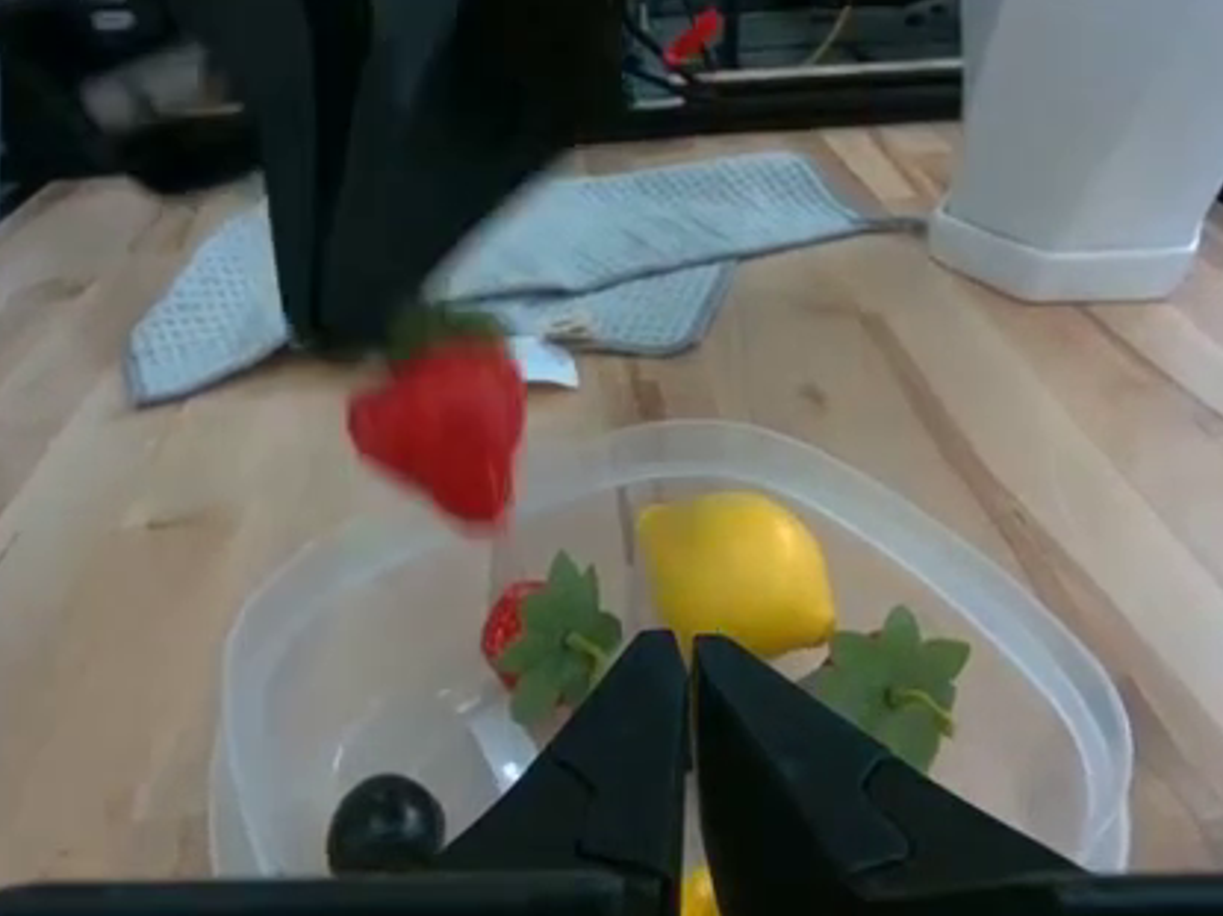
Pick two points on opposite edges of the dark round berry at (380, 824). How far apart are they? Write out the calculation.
True size ≈ 2.2 cm
Endpoints: (331, 824), (443, 824)
Apparent size = 443 - 331 = 112 px
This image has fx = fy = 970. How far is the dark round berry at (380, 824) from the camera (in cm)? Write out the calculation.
Distance from the camera = focal length · true size / apparent size = 970 · 2.2 / 112 = 19.1 cm
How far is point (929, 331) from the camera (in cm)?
43.0
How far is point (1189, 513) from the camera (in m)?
0.32
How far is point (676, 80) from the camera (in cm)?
70.7
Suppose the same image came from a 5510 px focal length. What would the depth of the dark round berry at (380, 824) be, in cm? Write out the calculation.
Distance from the camera = focal length · true size / apparent size = 5510 · 2.2 / 112 = 108.2 cm
